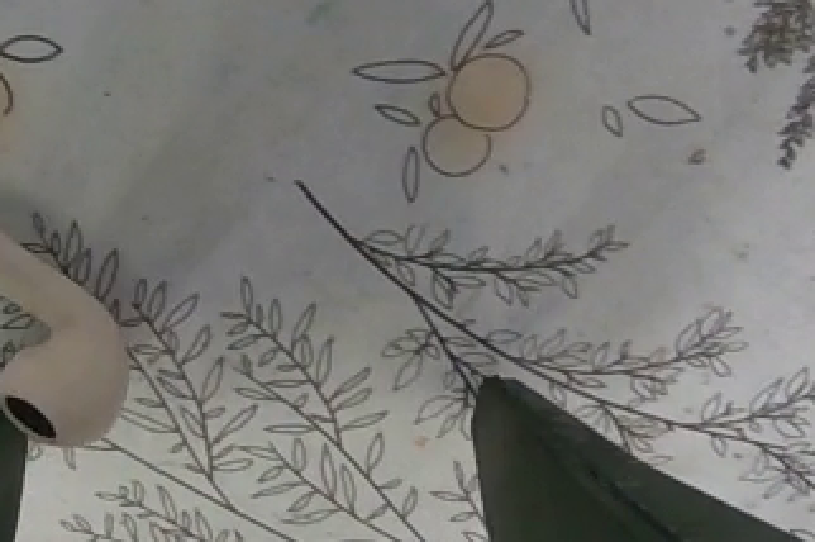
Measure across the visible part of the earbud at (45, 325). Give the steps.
Real size: about 2.8 cm
Endpoints: (16, 242), (86, 443)
Size in the image = sqrt((86 - 16)^2 + (443 - 242)^2) = 213 px
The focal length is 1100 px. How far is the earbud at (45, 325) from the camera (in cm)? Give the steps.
Depth = focal length * real size / size in the image = 1100 * 2.8 / 213 = 14.5 cm
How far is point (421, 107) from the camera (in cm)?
13.1
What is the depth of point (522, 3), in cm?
12.5
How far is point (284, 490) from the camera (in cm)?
16.1
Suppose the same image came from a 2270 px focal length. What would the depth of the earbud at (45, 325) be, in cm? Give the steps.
Depth = focal length * real size / size in the image = 2270 * 2.8 / 213 = 29.8 cm
